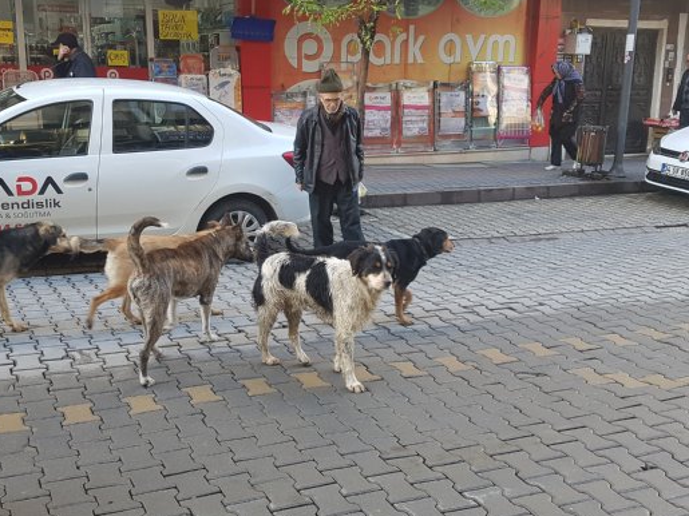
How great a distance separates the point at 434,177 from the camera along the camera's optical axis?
44.6 feet

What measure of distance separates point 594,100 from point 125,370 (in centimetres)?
1336

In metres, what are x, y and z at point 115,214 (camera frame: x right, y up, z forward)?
(-2.18, 0.42, 7.54)

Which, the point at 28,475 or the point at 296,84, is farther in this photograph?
the point at 296,84

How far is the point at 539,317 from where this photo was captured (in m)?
6.90

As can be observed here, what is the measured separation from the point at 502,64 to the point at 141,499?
520 inches

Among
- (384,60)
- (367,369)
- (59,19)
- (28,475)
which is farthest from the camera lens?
(384,60)

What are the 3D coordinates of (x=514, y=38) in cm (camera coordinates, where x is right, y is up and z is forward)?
(319, 416, 1556)

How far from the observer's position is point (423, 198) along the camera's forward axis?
39.6 feet

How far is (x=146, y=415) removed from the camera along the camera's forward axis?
4.72 meters

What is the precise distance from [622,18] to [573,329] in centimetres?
1167

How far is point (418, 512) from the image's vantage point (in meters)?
3.81

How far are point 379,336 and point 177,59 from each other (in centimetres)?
826

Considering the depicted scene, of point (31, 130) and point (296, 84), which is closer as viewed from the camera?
point (31, 130)

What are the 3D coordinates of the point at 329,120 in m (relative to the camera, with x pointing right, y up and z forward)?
(-0.14, 1.24, 7.28)

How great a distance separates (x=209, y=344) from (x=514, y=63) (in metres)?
11.4

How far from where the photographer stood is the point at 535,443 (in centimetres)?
460

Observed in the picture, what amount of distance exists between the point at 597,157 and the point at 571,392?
354 inches

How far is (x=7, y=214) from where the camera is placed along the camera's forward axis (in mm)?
7099

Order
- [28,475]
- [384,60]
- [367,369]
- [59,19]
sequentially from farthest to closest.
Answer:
[384,60] → [59,19] → [367,369] → [28,475]

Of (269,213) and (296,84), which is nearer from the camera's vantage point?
(269,213)

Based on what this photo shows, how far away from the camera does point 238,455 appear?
4287 mm

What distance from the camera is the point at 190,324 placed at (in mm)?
6425
